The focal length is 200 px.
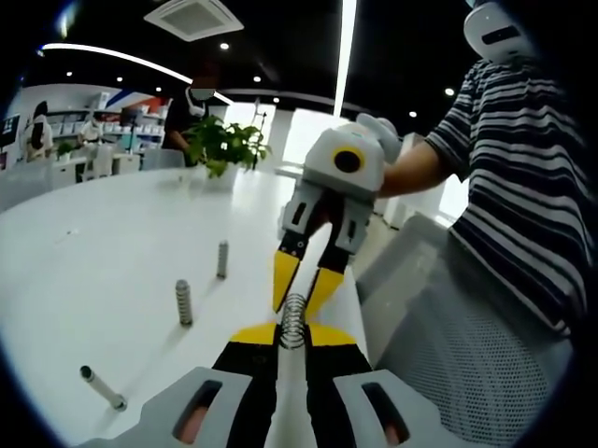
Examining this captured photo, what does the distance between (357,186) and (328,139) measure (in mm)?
54

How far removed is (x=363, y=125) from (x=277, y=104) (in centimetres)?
514.3

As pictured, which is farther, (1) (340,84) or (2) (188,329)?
(1) (340,84)

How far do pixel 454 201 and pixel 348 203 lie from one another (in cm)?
399.4

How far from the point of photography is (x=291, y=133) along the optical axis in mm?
4342

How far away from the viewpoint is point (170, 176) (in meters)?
0.887

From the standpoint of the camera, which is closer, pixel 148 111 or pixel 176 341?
pixel 176 341

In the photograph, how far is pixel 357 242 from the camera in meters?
0.174

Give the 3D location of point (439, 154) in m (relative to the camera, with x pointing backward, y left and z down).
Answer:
(-0.278, -0.271, -0.145)

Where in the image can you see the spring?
(292, 317)

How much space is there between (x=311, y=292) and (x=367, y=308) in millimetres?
219

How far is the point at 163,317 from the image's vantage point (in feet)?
0.563

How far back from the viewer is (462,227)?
193 mm

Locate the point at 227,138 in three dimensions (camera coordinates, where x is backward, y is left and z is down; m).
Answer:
(-0.709, 0.277, -0.378)

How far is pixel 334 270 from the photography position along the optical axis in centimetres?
15.9

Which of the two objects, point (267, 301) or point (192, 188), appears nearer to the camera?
point (267, 301)

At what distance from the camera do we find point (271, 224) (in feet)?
1.776

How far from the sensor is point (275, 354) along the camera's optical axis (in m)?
0.076
